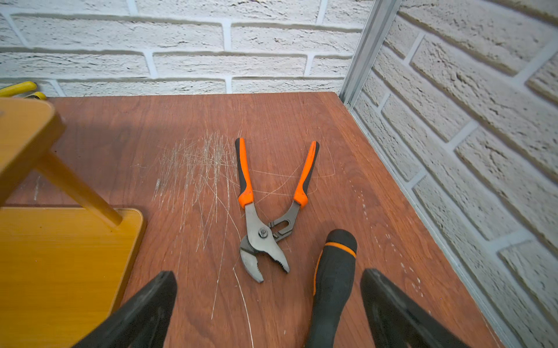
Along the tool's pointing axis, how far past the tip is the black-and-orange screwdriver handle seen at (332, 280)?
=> 5.8 centimeters
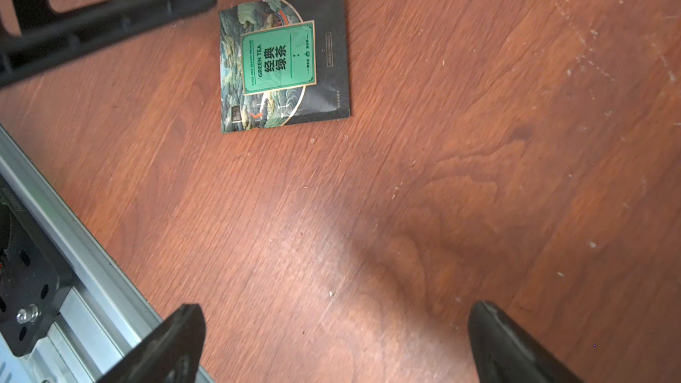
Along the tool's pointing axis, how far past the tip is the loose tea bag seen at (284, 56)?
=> 12.9 centimeters
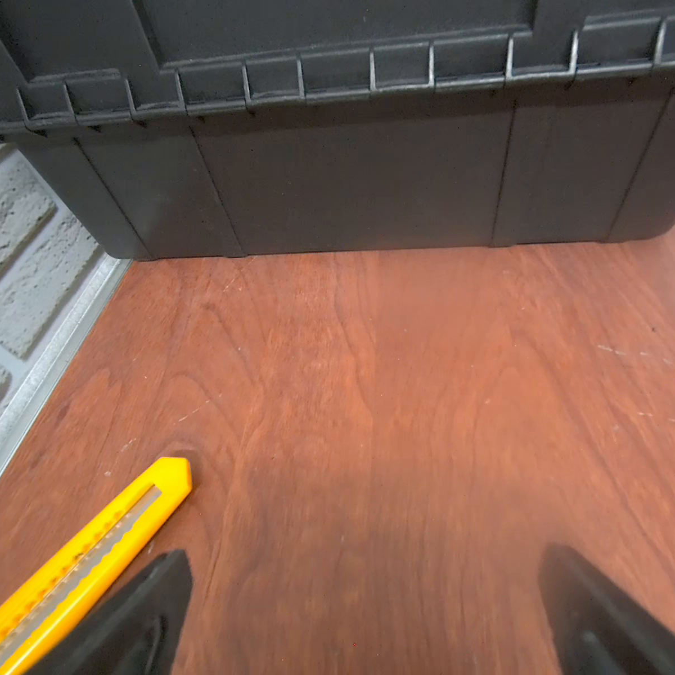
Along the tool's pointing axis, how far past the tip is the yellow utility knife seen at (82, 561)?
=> 4.8 centimeters
